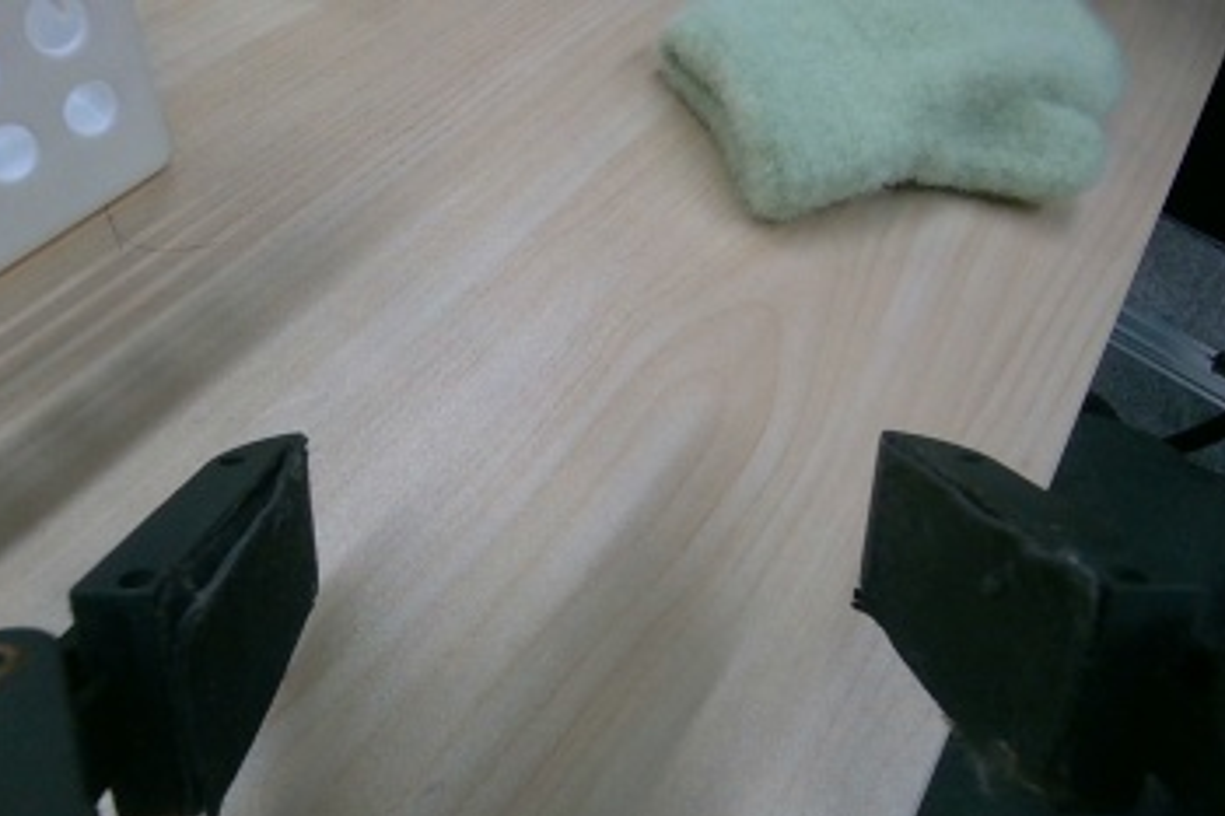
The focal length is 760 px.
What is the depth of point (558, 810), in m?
0.10
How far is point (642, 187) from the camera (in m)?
0.17
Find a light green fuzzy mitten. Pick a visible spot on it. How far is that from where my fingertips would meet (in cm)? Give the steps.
Where the fingertips would meet: pixel (596, 471), depth: about 11.4 cm
Light green fuzzy mitten: pixel (894, 92), depth: about 16.3 cm
Forward = object depth - fingertip depth = 16.3 - 11.4 = 4.9 cm
Right of the fingertips: about 6.8 cm
Down from the fingertips: about -7.8 cm
Total distance = sqrt(forward^2 + right^2 + down^2) = sqrt(4.9^2 + 6.8^2 + (-7.8)^2) = 11.4 cm
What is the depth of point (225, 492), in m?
0.08
